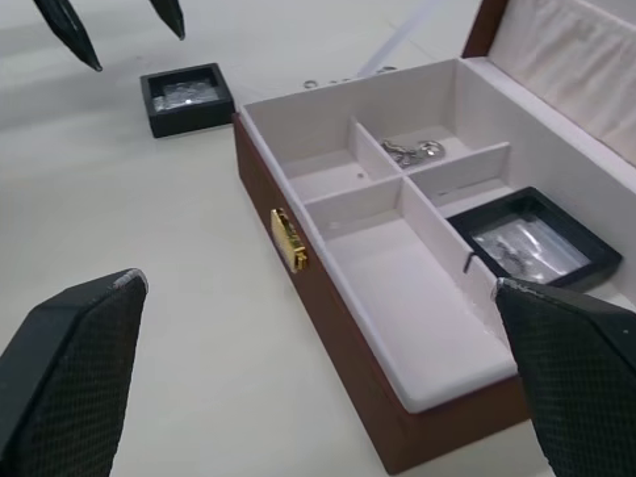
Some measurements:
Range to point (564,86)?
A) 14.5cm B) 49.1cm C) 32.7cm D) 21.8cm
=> C
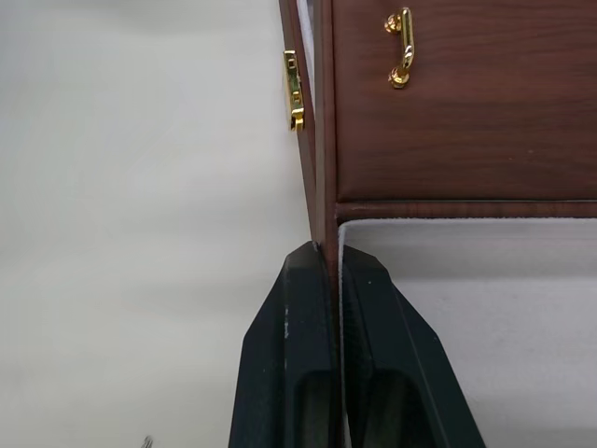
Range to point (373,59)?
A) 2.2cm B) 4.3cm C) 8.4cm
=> C
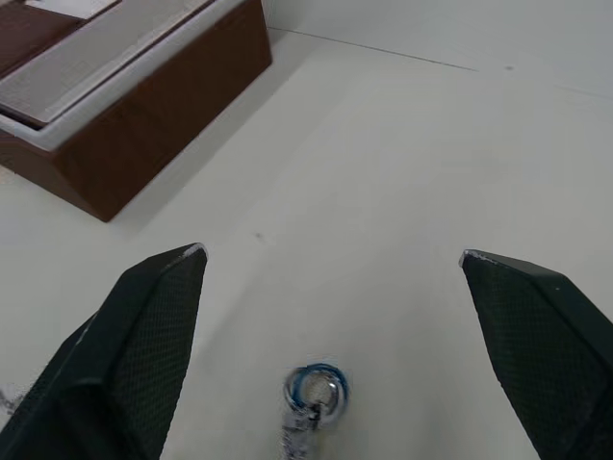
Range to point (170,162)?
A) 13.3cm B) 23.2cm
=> B
